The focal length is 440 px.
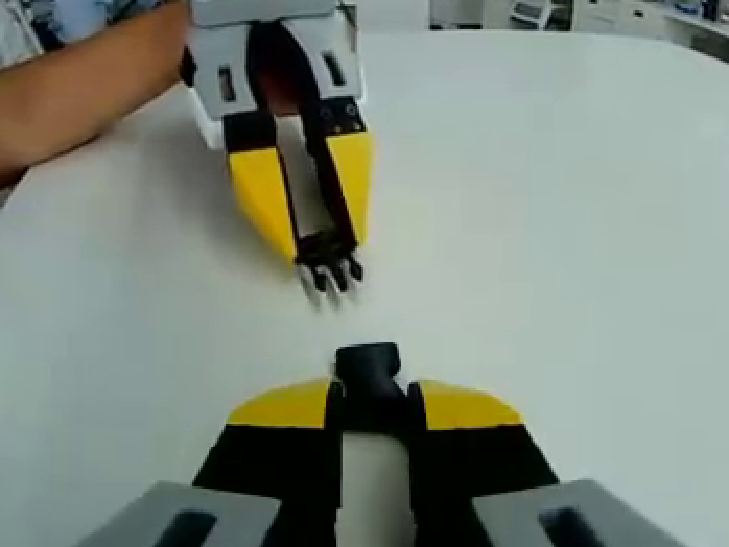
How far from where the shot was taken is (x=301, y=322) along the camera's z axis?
0.165 m

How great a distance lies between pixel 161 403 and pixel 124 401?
0.57 inches

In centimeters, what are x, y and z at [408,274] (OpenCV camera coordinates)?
(1.8, 0.1, 18.6)

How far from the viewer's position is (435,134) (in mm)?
301

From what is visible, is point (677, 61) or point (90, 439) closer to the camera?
point (90, 439)

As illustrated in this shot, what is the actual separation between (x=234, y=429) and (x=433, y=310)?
0.096m

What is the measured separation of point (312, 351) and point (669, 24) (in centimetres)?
286.8

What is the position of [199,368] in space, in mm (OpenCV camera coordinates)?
(-57, 35, 146)

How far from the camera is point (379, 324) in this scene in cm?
16.4

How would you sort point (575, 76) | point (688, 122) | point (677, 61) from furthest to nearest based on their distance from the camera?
point (677, 61) > point (575, 76) > point (688, 122)

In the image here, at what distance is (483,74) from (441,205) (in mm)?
289

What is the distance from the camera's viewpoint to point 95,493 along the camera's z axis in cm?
10.4

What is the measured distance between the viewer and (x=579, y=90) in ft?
1.318

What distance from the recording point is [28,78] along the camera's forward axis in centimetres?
23.9

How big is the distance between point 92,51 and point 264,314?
25.1cm

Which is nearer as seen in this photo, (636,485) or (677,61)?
(636,485)

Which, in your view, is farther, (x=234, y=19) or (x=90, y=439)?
(x=234, y=19)

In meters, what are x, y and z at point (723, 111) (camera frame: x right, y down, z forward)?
(0.449, -0.178, 0.389)

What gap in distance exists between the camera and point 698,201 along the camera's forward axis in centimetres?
22.7

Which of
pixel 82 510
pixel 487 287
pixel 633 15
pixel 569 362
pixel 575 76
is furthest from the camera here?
pixel 633 15

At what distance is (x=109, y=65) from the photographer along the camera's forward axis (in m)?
0.256

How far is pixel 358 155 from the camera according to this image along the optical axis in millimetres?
182

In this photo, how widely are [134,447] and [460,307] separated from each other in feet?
0.418
